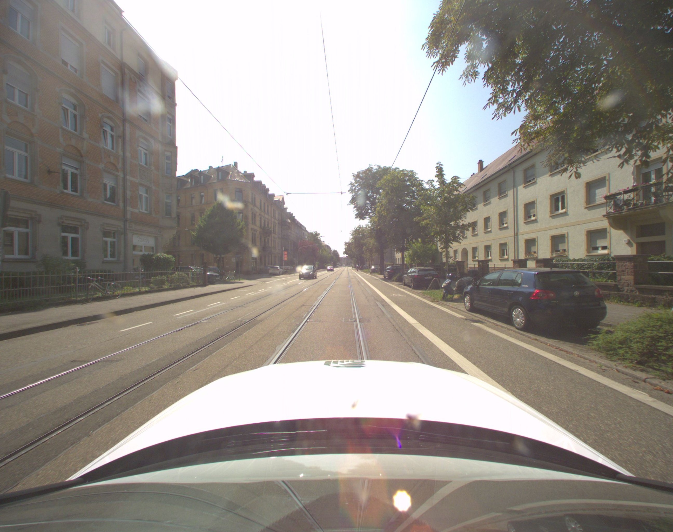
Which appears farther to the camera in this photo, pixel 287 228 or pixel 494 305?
pixel 287 228

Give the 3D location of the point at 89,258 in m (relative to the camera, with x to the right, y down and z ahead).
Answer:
(-16.46, -0.39, 16.46)

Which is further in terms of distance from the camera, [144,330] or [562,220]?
[562,220]

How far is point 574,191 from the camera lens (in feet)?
55.0

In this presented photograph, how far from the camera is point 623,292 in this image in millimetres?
8341

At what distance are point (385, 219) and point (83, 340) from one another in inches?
851

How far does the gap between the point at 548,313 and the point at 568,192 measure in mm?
17017

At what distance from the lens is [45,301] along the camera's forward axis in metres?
9.66

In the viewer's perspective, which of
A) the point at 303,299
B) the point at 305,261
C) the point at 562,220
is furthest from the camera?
the point at 305,261

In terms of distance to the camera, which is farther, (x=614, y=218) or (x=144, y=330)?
(x=614, y=218)

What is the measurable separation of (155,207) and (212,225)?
214 inches

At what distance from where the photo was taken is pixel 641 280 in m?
9.20

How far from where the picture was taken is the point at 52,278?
957 cm

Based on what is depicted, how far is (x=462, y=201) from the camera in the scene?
1365 centimetres

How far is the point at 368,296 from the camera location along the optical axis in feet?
40.7

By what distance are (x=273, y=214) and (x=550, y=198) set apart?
49.7 meters

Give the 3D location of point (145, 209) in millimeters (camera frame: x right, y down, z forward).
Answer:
(-16562, -4567, 21287)

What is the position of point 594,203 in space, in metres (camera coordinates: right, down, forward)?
(15.67, -3.76, 15.59)

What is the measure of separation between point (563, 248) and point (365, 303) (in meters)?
16.9

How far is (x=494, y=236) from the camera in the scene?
85.2 feet

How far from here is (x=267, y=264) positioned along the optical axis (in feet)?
174

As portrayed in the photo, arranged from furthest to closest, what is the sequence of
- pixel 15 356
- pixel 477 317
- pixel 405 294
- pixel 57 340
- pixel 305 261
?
pixel 305 261 → pixel 405 294 → pixel 477 317 → pixel 57 340 → pixel 15 356

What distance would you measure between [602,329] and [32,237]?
2332 cm
